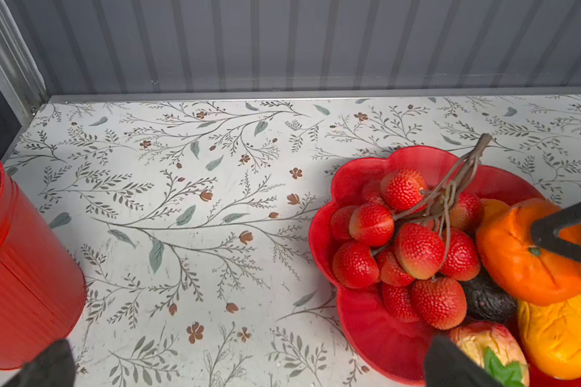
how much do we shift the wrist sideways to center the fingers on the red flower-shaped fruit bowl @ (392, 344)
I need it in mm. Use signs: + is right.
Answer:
+126
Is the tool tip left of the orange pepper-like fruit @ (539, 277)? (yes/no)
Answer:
yes
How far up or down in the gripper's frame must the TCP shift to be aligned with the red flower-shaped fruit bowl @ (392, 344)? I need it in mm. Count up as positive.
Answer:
-183
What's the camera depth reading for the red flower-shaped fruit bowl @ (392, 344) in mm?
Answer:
302
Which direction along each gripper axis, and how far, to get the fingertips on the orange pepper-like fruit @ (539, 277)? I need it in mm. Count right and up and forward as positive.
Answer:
[+212, -100, +127]
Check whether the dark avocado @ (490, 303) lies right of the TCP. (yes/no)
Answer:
yes
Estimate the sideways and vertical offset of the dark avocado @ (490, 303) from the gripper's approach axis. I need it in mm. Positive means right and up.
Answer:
[+205, -147]
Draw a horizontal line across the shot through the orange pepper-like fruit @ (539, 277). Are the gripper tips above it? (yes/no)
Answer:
no
